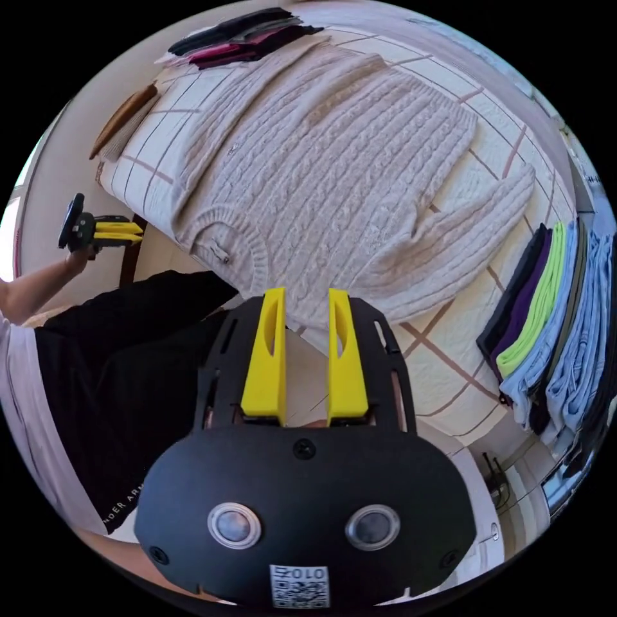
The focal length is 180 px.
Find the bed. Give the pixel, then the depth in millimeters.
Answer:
(463,360), 226 millimeters

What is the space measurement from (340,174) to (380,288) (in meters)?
0.168

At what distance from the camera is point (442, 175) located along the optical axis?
0.556 feet

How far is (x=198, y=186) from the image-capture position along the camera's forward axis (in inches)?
9.35

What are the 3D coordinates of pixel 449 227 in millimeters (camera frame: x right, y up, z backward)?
(204, 120, -190)

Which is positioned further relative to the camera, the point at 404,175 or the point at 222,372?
the point at 404,175

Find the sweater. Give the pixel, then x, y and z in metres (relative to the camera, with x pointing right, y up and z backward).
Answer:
(334, 160), at (0.039, 0.210, -0.195)

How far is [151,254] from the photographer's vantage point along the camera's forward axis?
1.030 meters

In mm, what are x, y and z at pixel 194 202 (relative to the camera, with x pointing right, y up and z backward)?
(-199, 196, -246)

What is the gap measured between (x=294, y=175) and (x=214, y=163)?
6.14 inches

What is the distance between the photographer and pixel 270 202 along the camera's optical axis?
228 millimetres

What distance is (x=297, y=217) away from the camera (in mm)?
228

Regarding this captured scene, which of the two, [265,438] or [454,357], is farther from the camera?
[454,357]

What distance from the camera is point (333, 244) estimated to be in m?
0.229

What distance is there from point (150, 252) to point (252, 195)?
142.0cm

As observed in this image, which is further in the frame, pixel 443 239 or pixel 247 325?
pixel 443 239

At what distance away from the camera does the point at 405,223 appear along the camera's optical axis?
0.195 meters

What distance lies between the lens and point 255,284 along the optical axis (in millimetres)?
269

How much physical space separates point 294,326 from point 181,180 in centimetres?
35.4
